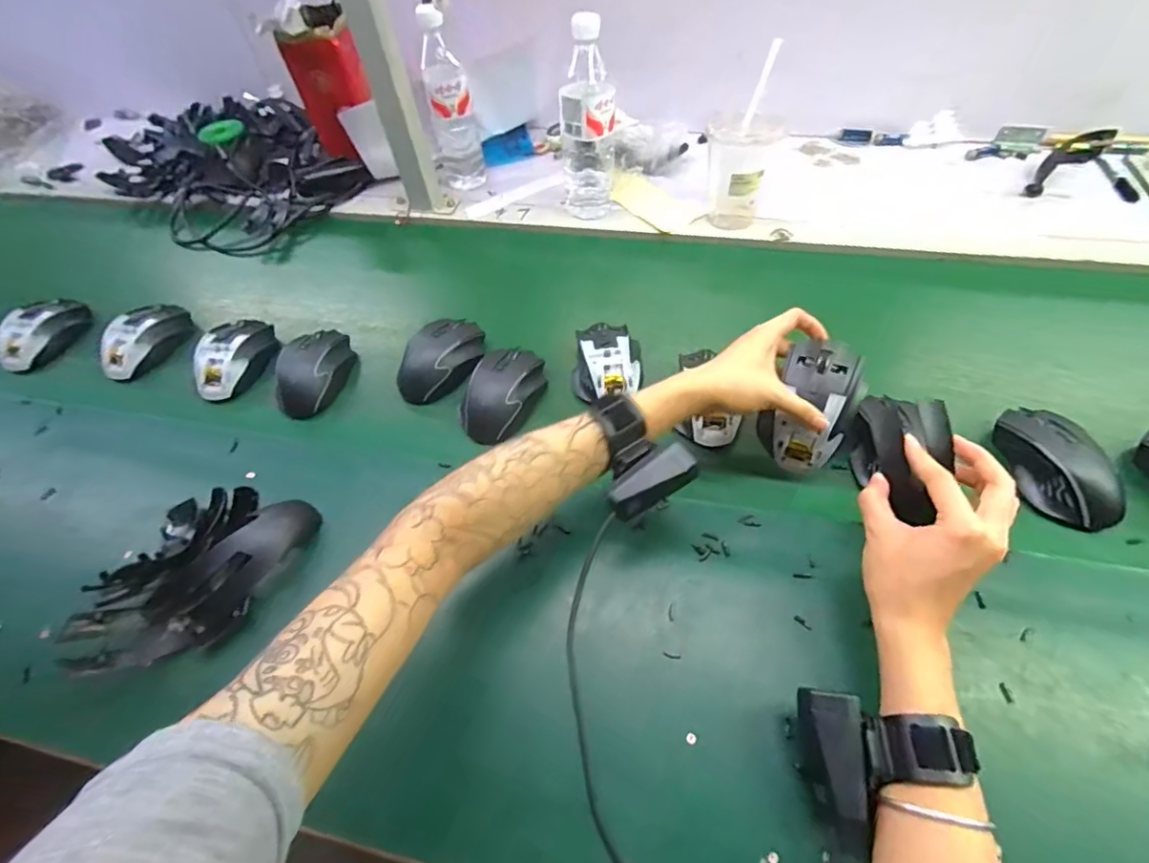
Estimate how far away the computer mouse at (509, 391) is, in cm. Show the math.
Endpoints: (498, 349), (497, 444)
Real size: about 10.0 cm
Apparent size = sqrt((498 - 497)^2 + (444 - 349)^2) = 95 px
Focal length: about 540 px
Depth = focal length * real size / apparent size = 540 * 10.0 / 95 = 56.8 cm
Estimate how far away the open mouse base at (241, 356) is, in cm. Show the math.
Endpoints: (194, 349), (279, 349)
Real size: about 9.9 cm
Apparent size = 279 - 194 = 85 px
Depth = focal length * real size / apparent size = 540 * 9.9 / 85 = 62.9 cm
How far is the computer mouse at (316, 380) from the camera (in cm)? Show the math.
Endpoints: (315, 332), (315, 416)
Real size: about 9.6 cm
Apparent size = 416 - 332 = 84 px
Depth = focal length * real size / apparent size = 540 * 9.6 / 84 = 61.7 cm
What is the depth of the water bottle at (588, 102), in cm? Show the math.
Endpoints: (588, 11), (586, 219)
Real size: about 26.7 cm
Apparent size = sqrt((588 - 586)^2 + (219 - 11)^2) = 208 px
Depth = focal length * real size / apparent size = 540 * 26.7 / 208 = 69.3 cm
